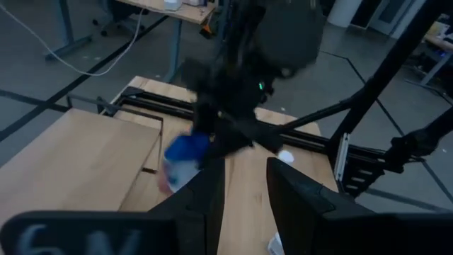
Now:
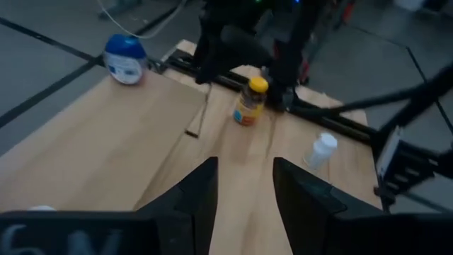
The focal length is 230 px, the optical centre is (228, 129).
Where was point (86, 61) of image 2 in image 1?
[35, 106]
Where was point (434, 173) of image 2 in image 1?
[384, 171]
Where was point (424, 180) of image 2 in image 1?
[377, 178]
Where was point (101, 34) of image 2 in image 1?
[49, 76]
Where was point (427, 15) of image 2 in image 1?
[357, 30]
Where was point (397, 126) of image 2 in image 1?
[345, 133]
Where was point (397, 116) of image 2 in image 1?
[343, 123]
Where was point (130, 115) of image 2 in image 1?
[79, 165]
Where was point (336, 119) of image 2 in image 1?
[292, 134]
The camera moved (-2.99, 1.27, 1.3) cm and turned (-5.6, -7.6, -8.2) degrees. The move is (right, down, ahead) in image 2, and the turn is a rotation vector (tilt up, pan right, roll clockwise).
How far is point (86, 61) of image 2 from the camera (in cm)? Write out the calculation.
Match in image 1: (35, 106)
Lens distortion: small
Corrected for the turn = (35, 106) rotated by (5.6, 7.6, 8.2) degrees = (85, 63)
Shift in y = 63 - 61 = 2 px, too small to triangulate
Depth: about 191.5 cm
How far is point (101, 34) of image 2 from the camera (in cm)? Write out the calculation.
Match in image 1: (49, 76)
Lens distortion: small
Corrected for the turn = (49, 76) rotated by (5.6, 7.6, 8.2) degrees = (99, 36)
Shift in x = 99 - 101 = -2 px, too small to triangulate
Depth: about 222.5 cm
